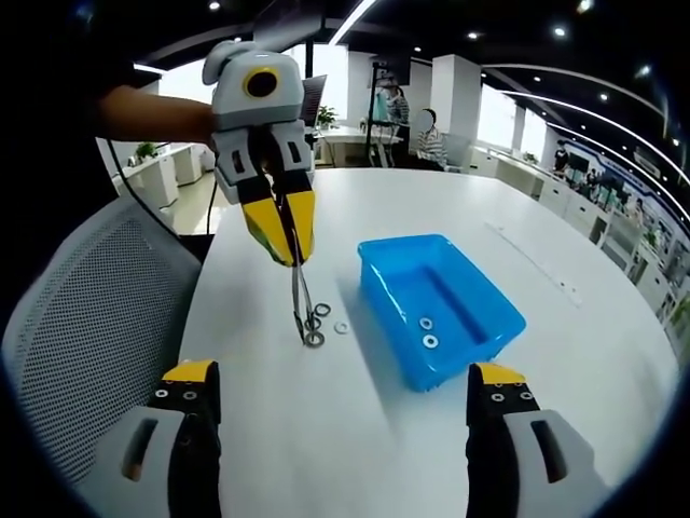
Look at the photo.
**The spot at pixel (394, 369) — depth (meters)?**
Around 0.189 meters.

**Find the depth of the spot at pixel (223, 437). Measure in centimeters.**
Around 12.2 centimeters.

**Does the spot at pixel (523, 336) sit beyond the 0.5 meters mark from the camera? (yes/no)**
No.

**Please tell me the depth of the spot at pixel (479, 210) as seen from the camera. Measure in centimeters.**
Around 52.1 centimeters.

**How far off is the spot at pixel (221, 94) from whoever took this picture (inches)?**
Around 4.5 inches.

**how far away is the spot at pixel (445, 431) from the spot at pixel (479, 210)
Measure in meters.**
Around 0.545 meters.

